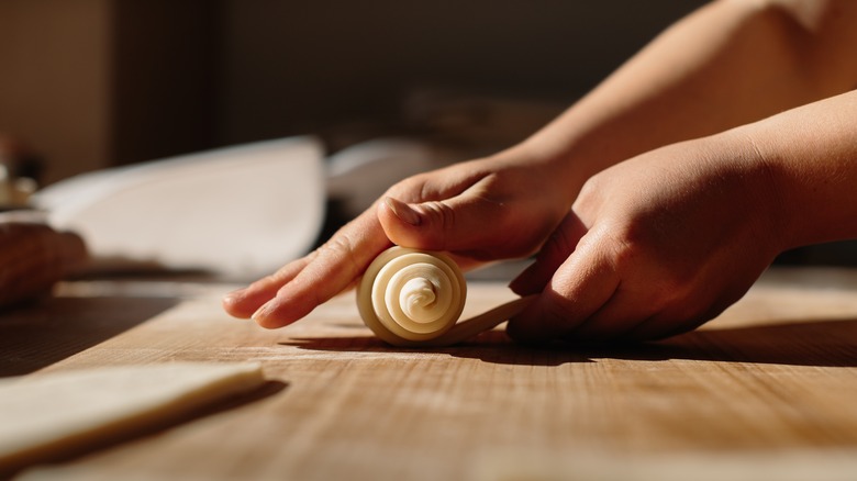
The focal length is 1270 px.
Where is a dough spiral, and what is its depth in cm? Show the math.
Position in the image: (421, 301)
Endpoints: (357, 286), (518, 312)
Size in the image = √((518 - 357)² + (312 - 286)²) = 163 px
Actual size ≈ 7.0 cm
Depth = focal length × actual size / size in the image = 1270 × 7.0 / 163 = 54.5 cm
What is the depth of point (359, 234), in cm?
55.9
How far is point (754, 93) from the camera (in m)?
0.710
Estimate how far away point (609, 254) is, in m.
0.525
